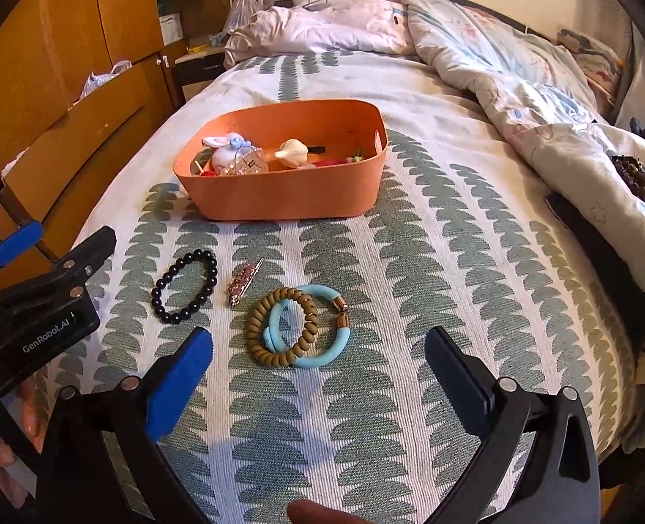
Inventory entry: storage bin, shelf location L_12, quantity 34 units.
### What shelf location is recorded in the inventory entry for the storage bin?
L_12

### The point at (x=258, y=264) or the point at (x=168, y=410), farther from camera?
the point at (x=258, y=264)

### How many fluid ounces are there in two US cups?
16 fluid ounces

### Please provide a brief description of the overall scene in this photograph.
The photograph shows a bed covered with a white and grey-green patterned cloth, with rumpled bedding towards the back and wooden furniture to the left. An orange container holding assorted small items rests on the bed, and several accessories, including a black beaded bracelet and ring-shaped bands, lie in front of it. Black gripper parts are visible in the foreground.

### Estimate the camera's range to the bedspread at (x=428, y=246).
approx. 8.2 in

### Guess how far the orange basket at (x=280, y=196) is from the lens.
approx. 8.3 in

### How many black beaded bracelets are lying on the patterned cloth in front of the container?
One

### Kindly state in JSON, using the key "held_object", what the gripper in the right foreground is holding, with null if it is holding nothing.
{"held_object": null}

